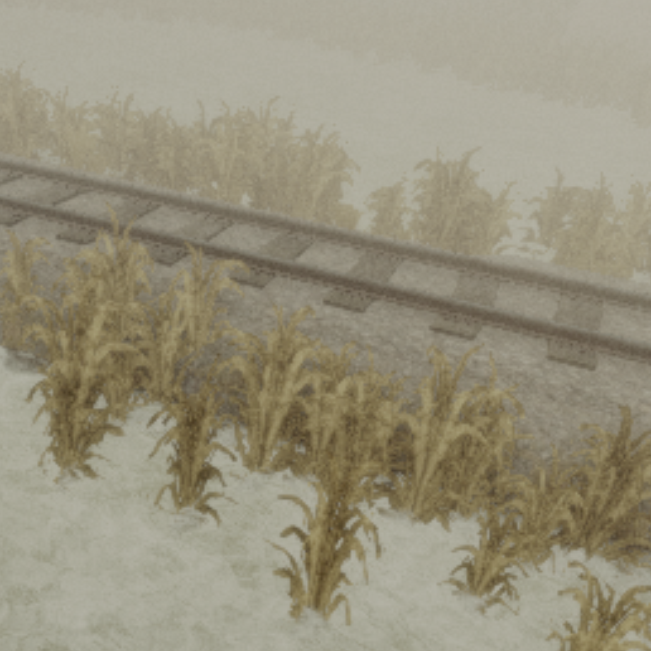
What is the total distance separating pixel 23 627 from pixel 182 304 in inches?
139

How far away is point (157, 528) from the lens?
280 inches

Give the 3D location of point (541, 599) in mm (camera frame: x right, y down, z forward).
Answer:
(1819, 2410, 7288)

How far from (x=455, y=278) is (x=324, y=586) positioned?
5.86 metres

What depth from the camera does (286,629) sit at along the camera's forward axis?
6.30 m

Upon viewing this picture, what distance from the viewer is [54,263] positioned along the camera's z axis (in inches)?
391

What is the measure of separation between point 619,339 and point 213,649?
18.3 feet

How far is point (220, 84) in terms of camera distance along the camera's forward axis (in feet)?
96.4

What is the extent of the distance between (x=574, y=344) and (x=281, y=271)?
337 cm

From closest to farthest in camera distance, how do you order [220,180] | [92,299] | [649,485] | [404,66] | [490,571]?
[490,571], [649,485], [92,299], [220,180], [404,66]

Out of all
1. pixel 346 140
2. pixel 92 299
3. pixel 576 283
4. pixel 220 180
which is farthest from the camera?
pixel 346 140

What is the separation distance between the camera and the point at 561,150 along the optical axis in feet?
79.3

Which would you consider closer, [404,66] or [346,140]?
[346,140]

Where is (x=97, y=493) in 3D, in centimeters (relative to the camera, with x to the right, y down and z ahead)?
(-221, 162, 743)

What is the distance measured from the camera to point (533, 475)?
7.84 metres

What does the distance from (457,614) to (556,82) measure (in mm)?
25181

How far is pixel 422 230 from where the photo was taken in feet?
44.4

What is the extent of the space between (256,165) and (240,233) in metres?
3.73

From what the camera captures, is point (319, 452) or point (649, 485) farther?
point (649, 485)

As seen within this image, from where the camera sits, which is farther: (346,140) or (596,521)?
(346,140)

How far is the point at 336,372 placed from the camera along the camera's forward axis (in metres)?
7.20

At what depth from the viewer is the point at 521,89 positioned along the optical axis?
31.9 m
